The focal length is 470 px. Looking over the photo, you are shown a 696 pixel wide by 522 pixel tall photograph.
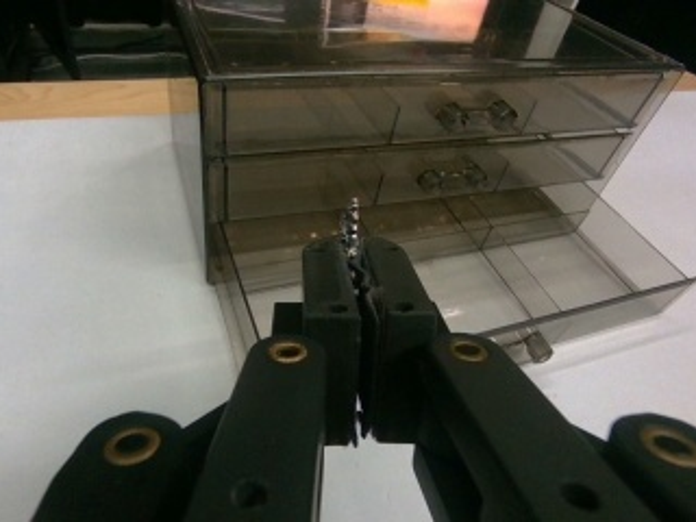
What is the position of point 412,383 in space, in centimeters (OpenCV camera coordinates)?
(1.1, 2.1, 8.2)

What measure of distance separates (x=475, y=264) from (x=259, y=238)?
0.13m

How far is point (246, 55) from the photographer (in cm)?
17.3

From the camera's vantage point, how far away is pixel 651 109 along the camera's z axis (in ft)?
0.85

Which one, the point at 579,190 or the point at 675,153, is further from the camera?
the point at 675,153

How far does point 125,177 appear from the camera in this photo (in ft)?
0.89

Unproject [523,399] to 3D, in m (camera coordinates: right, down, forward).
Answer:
(0.023, 0.018, 0.065)

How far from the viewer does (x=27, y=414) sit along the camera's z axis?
0.17 meters

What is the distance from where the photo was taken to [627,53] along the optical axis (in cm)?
24.5

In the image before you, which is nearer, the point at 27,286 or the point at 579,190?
the point at 27,286

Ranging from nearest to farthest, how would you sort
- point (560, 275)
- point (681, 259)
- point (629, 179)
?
point (560, 275)
point (681, 259)
point (629, 179)

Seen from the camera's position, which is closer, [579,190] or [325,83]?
[325,83]

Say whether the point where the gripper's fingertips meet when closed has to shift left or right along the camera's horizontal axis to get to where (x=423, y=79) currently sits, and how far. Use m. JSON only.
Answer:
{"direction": "right", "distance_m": 0.030}

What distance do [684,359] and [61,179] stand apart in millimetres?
348

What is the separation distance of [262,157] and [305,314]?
0.12 meters

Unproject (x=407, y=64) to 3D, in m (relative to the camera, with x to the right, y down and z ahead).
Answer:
(0.024, -0.079, 0.192)

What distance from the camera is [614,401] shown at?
0.23 meters

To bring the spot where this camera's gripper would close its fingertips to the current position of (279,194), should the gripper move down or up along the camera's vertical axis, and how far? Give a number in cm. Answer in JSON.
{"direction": "up", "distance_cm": 3.6}

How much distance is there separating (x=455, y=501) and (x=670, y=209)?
360mm

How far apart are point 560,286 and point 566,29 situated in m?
0.14

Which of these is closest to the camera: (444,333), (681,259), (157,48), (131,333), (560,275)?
(444,333)

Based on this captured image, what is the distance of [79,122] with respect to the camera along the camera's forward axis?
30.1 centimetres

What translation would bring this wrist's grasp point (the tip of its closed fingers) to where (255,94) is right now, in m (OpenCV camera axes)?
(-0.032, -0.067, 0.052)

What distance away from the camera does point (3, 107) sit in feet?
1.08

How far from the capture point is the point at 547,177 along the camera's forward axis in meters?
0.27

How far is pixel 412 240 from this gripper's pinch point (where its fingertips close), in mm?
164
